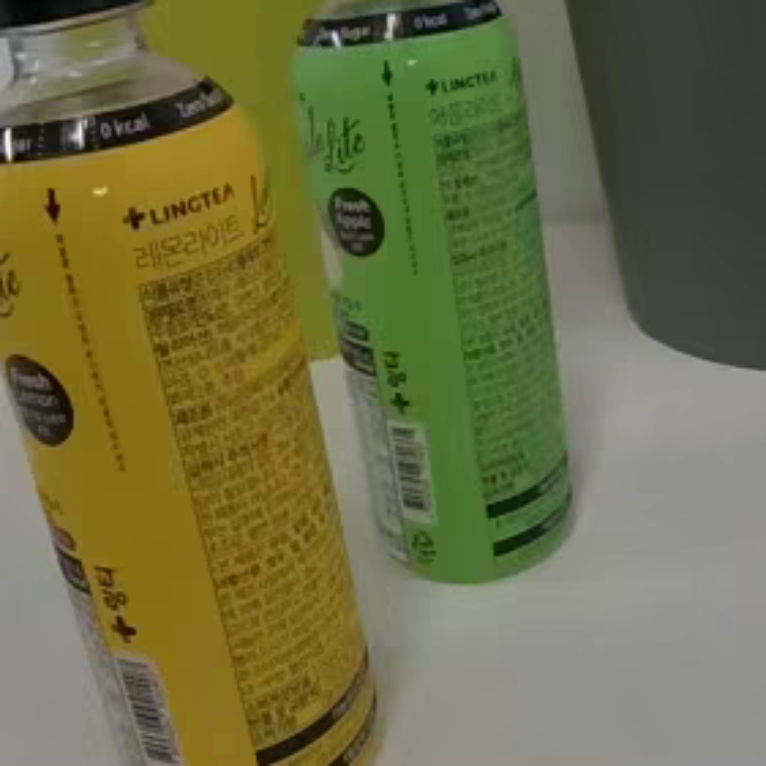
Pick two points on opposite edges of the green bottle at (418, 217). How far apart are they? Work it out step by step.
Actual size ≈ 5.9 cm
Edge pixels: (322, 231), (535, 202)
Apparent size = sqrt((535 - 322)^2 + (231 - 202)^2) = 215 px
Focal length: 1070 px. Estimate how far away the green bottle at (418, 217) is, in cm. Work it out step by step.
Depth = focal length * actual size / apparent size = 1070 * 5.9 / 215 = 29.4 cm
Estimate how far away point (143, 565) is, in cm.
21.5
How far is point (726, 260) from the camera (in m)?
0.40
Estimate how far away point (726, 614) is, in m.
0.29
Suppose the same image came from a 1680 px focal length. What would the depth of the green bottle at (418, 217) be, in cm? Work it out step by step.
Depth = focal length * actual size / apparent size = 1680 * 5.9 / 215 = 46.1 cm
